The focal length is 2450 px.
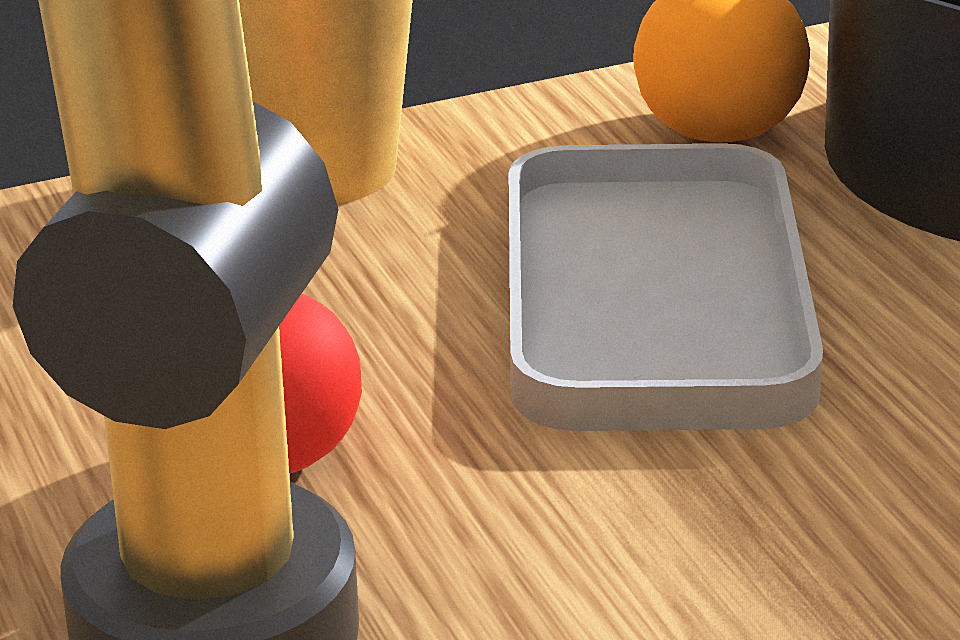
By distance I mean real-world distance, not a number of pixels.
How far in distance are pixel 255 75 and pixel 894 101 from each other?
24.1cm

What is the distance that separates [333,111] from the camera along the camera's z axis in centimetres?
93.6

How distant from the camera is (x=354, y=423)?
2.730 feet

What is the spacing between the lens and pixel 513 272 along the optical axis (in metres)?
0.882

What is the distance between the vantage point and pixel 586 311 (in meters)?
0.886

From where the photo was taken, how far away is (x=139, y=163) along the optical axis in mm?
623

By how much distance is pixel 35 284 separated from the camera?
0.638 m

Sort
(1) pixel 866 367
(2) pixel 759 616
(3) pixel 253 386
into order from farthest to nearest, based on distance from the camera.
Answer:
1. (1) pixel 866 367
2. (2) pixel 759 616
3. (3) pixel 253 386

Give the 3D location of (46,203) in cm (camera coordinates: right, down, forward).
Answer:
(-17.1, -4.6, 96.8)

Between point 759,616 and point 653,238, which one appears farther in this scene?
point 653,238

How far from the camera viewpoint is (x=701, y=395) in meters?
0.818

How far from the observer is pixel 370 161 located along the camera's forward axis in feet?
3.150

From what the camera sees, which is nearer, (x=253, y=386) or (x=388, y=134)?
(x=253, y=386)

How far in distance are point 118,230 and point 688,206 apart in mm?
373

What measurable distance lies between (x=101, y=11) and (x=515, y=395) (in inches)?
10.86

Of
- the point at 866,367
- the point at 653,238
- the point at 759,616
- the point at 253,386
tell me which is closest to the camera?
the point at 253,386

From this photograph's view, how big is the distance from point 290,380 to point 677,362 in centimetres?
15.4

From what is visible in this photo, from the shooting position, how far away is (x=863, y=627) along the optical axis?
0.735 meters

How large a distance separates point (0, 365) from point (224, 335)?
0.854 feet

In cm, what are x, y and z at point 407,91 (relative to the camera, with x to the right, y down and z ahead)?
(-9.1, -28.7, 308.1)

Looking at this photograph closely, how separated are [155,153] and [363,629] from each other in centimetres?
18.5

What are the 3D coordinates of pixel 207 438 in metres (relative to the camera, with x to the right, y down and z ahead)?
(-0.074, 0.032, 0.667)
